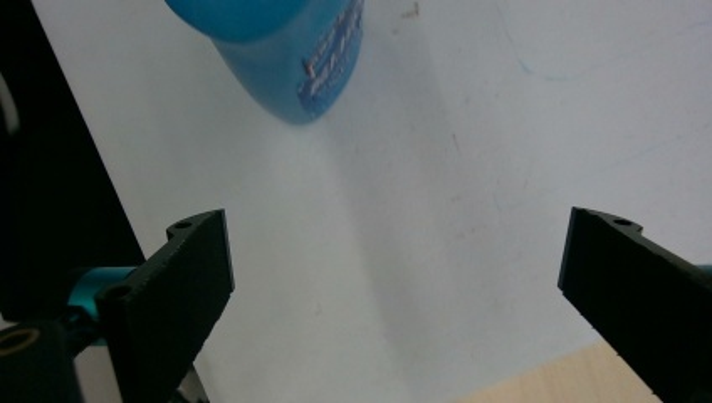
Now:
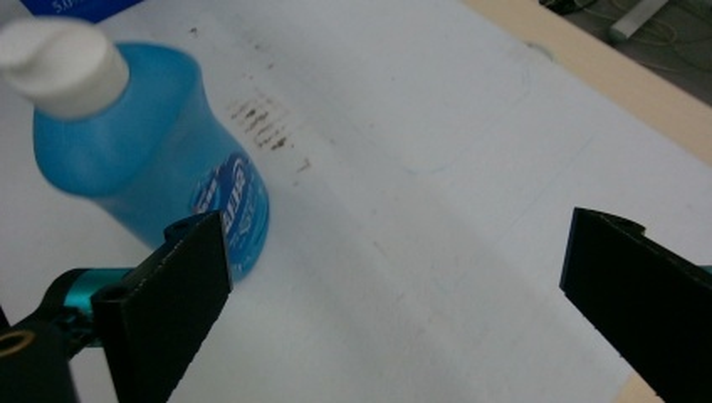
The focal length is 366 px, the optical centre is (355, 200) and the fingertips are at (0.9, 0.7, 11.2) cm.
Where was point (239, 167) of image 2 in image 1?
[357, 7]
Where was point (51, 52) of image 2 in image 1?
out of view
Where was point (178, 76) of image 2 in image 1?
out of view
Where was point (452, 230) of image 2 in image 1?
[537, 153]
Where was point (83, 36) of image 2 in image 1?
out of view
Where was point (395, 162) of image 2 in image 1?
[513, 49]
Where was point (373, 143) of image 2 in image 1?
[499, 14]
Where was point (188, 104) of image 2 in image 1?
out of view
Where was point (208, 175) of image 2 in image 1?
[332, 24]
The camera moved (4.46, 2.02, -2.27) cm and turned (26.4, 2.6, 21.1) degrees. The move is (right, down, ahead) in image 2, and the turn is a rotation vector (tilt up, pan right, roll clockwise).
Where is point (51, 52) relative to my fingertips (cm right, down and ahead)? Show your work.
Same point in image 1: out of view, so can't triangulate
Depth by eye ~ 13.5 cm
Right of the camera = (x - centre x) * depth / focal length = (51 - 355) * 13.5 / 366 = -11.2 cm
Down from the camera = (y - centre y) * depth / focal length = (52 - 200) * 13.5 / 366 = -5.5 cm
Offset = (right, down, depth) - fingertips = (-11.2, -5.5, 13.5) - (0.9, 0.7, 11.2) = (-12.1, -6.2, 2.3) cm
Is that point where the fingertips would close? no
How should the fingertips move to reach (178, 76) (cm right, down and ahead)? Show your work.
Same point in image 1: out of view, so can't triangulate
Depth by eye ~ 16.9 cm
Right of the camera = (x - centre x) * depth / focal length = (178 - 355) * 16.9 / 366 = -8.2 cm
Down from the camera = (y - centre y) * depth / focal length = (76 - 200) * 16.9 / 366 = -5.7 cm
Offset = (right, down, depth) - fingertips = (-8.2, -5.7, 16.9) - (0.9, 0.7, 11.2) = (-9.1, -6.4, 5.7) cm
Is that point where the fingertips would close? no
